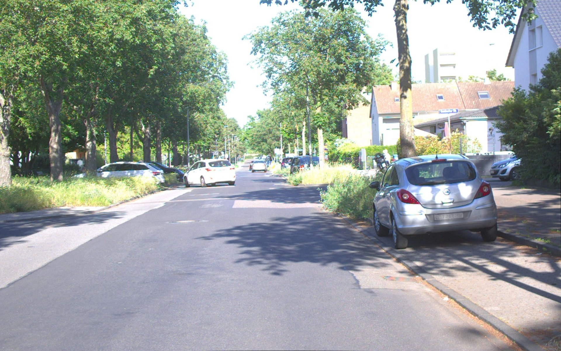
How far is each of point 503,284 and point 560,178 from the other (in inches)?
767

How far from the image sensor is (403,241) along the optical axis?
16.4m

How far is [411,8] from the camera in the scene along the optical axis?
908 inches

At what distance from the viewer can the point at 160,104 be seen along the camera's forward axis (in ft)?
198

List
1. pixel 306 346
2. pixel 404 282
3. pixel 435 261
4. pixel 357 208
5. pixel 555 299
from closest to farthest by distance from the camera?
1. pixel 306 346
2. pixel 555 299
3. pixel 404 282
4. pixel 435 261
5. pixel 357 208

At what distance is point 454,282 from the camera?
12485 millimetres

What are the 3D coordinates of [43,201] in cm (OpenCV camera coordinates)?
(-741, 91, 3152)

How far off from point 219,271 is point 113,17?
26966 millimetres

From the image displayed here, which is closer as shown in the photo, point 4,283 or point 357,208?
point 4,283

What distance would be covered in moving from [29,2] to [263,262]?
17.7 metres

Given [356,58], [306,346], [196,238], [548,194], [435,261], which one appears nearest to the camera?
[306,346]

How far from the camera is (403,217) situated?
1614cm

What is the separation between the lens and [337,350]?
26.3 feet

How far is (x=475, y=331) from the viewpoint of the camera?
893 centimetres

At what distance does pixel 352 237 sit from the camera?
62.7 ft

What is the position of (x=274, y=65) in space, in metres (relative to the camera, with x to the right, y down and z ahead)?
(-0.23, -5.60, 53.31)

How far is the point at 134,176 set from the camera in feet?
139

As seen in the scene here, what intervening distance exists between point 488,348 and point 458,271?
524 centimetres

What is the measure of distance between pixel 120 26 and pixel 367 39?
54.1 feet

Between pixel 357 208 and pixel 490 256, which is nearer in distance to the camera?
pixel 490 256

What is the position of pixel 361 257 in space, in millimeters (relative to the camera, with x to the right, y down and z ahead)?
(1247, 1276, 15071)

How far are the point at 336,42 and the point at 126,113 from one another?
11786mm

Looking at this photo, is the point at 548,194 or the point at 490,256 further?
the point at 548,194
